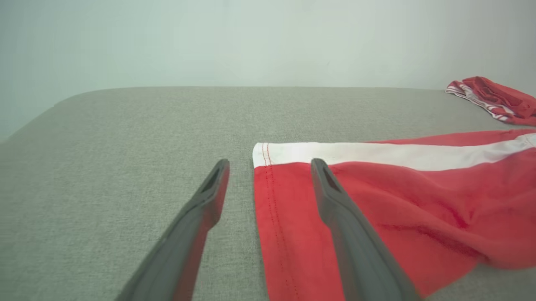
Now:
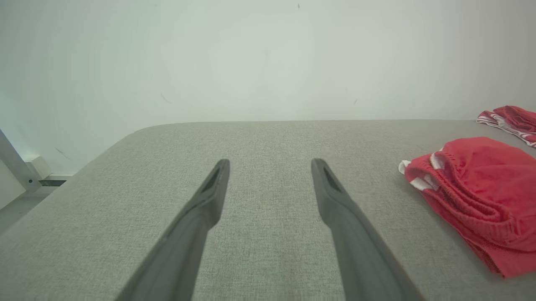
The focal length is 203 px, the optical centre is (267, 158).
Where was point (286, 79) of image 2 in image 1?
[252, 36]
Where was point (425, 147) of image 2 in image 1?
[400, 119]
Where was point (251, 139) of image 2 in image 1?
[211, 108]
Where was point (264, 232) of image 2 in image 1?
[226, 230]
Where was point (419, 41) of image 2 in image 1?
[398, 0]
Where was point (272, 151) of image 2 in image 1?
[236, 125]
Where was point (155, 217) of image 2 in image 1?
[84, 218]
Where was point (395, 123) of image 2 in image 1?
[369, 92]
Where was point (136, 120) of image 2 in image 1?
[68, 84]
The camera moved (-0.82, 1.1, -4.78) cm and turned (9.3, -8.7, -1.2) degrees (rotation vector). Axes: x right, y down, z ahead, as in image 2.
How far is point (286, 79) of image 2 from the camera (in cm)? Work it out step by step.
Same point in image 1: (252, 36)
Lens distortion: small
Without the rotation = (252, 36) rotated by (-9.3, 8.7, 1.2) degrees = (285, 77)
Disparity in y = 77 - 79 = -2 px, too small to triangulate
Depth: about 60.2 cm
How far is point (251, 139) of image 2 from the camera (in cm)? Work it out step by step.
Same point in image 1: (211, 108)
Lens distortion: small
Without the rotation = (211, 108) rotated by (-9.3, 8.7, 1.2) degrees = (245, 142)
Disparity in x = 245 - 251 = -6 px, too small to triangulate
Depth: about 38.6 cm
